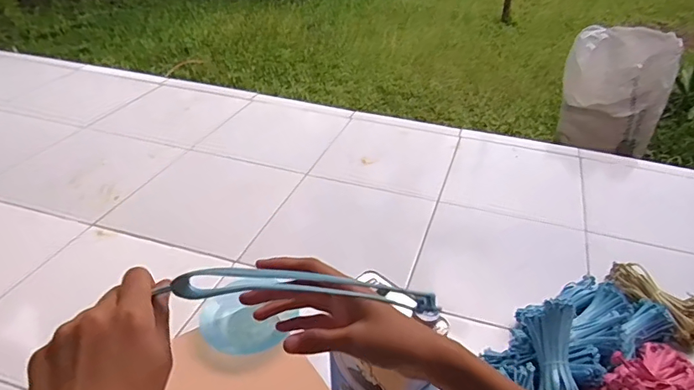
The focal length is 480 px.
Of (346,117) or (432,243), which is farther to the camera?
(346,117)

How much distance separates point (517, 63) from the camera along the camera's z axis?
8.645ft

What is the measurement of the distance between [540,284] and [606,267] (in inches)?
6.01

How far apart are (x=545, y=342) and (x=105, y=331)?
718 millimetres

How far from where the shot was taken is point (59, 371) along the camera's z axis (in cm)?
27.7

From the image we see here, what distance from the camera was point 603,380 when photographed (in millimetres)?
768

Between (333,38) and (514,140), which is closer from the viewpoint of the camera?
(514,140)

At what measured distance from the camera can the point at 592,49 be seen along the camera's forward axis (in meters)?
1.669

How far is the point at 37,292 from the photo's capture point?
1108mm

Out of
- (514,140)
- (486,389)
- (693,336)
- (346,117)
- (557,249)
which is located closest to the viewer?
(486,389)

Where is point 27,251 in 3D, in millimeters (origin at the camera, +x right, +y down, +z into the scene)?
(-749, 132, 1207)

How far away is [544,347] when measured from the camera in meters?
0.797

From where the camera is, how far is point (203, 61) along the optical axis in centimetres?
249.5

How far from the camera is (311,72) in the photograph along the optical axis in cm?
247.3

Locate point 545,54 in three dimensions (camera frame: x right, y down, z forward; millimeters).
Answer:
(1124, -795, 2658)

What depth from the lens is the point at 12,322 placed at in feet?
3.522

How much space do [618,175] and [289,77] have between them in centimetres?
158.7

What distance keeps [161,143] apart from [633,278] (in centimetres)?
133.2

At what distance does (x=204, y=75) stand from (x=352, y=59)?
2.539ft

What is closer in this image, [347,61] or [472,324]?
[472,324]

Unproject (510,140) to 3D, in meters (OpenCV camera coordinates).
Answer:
(0.525, -0.175, 1.510)

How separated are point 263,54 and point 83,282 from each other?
1768 millimetres

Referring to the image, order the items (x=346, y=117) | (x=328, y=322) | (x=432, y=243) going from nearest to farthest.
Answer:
(x=328, y=322) < (x=432, y=243) < (x=346, y=117)
